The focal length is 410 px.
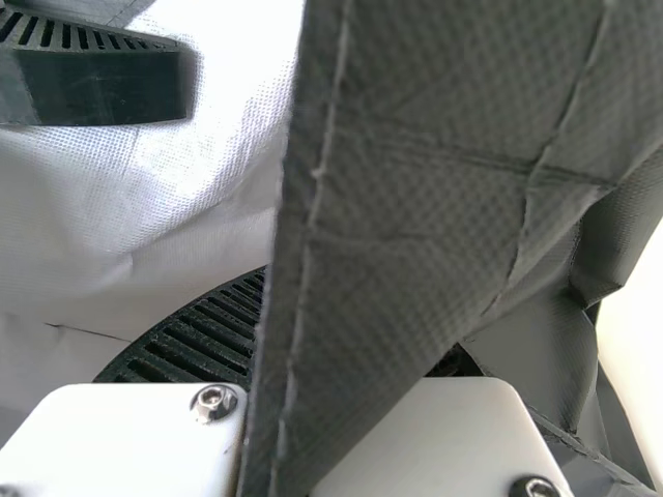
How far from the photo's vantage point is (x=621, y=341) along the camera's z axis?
12.26 inches

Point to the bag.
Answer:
(414,175)
